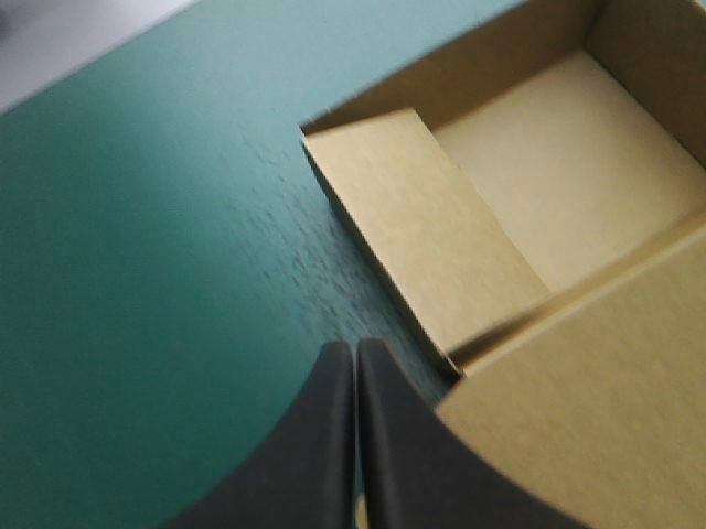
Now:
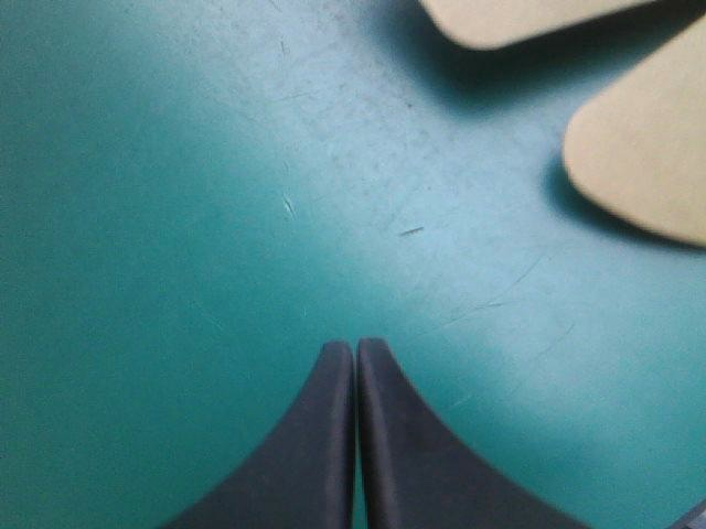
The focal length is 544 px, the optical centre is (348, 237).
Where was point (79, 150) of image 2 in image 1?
out of view
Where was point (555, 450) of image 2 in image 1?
out of view
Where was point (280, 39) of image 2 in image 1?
hidden
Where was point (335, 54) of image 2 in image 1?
hidden
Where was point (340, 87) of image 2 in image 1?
out of view
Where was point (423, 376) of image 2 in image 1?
out of view
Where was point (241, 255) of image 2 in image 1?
out of view
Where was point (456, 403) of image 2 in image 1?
out of view
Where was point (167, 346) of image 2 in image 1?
out of view
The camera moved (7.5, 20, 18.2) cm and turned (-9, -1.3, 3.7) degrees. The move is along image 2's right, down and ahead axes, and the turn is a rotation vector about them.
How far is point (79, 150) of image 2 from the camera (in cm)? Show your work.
Match in image 1: out of view, so can't triangulate
Depth by eye ≈ 23.6 cm
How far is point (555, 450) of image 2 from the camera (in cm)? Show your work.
Match in image 1: out of view, so can't triangulate
Depth by eye ≈ 18.2 cm
